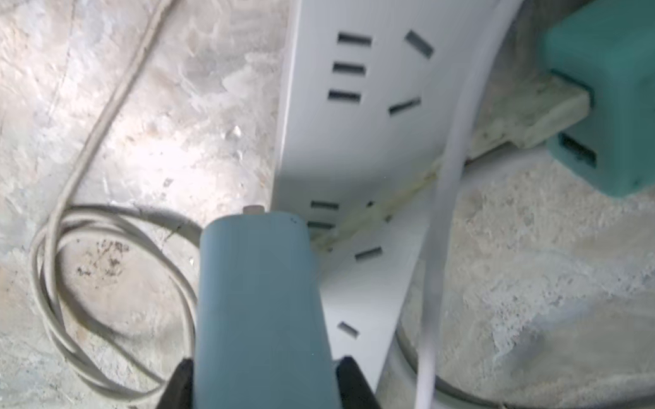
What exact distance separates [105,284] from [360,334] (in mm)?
105

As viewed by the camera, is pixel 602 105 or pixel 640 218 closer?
pixel 602 105

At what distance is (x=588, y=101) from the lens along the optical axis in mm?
110

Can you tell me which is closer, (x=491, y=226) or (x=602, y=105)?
(x=602, y=105)

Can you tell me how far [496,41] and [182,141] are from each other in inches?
3.84

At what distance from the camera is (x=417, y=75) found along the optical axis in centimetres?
10.4

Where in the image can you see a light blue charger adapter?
[259, 302]

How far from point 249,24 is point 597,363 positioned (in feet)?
0.62

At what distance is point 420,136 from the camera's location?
0.374 ft

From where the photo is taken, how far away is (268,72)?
129 millimetres

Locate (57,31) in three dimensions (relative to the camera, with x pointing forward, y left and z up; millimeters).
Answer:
(117, 85, 50)

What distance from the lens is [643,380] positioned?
20.9 centimetres

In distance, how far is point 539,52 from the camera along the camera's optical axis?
0.428 feet

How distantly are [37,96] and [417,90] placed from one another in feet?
0.40

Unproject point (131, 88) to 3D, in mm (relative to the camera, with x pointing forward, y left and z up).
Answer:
(128, 64, 35)

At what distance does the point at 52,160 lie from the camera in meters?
0.14

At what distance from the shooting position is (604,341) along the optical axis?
19.7cm

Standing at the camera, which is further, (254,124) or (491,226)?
(491,226)
